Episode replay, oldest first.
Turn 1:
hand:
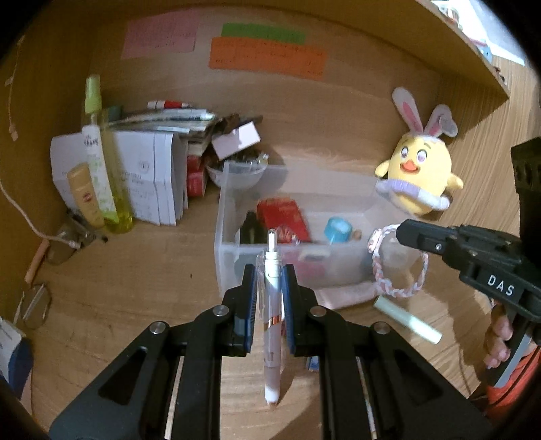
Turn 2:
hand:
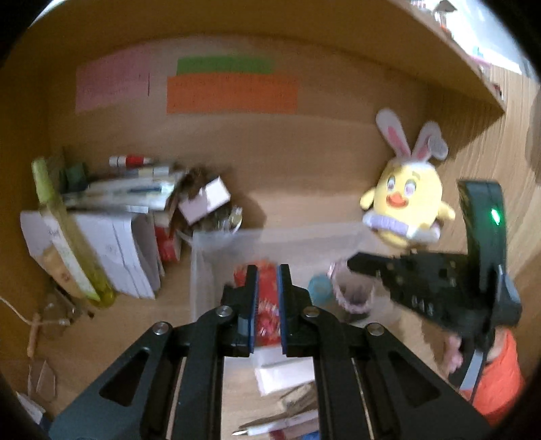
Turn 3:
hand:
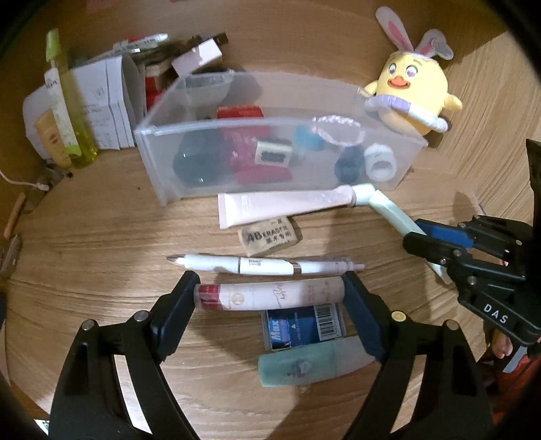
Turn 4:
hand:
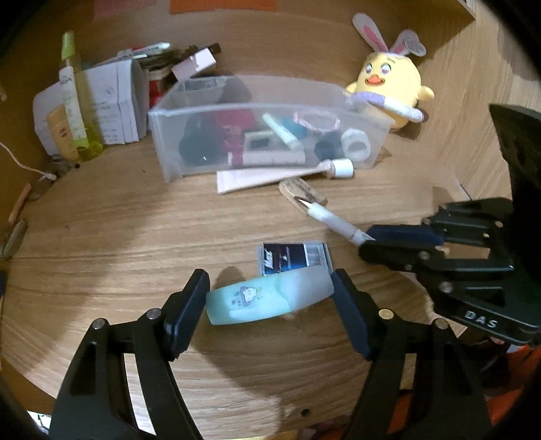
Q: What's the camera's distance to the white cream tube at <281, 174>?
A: 199 mm
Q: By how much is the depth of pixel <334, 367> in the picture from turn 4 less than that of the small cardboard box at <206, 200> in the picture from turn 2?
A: 186 mm
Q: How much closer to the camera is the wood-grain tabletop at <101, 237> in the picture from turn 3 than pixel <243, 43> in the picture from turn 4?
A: 157 mm
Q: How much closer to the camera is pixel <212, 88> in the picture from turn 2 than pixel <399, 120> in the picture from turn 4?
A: 51 mm
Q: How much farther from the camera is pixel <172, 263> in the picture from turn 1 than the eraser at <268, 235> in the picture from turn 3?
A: 75 mm
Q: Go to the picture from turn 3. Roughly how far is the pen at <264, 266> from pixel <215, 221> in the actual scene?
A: 59 mm
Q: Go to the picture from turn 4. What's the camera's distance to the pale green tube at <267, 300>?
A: 104 mm
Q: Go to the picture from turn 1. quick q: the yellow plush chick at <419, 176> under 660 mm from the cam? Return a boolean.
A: true
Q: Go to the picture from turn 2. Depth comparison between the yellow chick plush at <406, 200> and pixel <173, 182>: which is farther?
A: the yellow chick plush at <406, 200>
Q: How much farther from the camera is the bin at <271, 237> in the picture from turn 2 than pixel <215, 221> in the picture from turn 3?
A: 116 mm
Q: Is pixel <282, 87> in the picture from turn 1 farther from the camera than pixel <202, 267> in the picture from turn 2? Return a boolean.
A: true
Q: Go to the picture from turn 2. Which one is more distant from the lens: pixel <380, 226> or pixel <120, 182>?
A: pixel <380, 226>
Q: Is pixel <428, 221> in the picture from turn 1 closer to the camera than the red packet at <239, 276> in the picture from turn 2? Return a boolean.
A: false
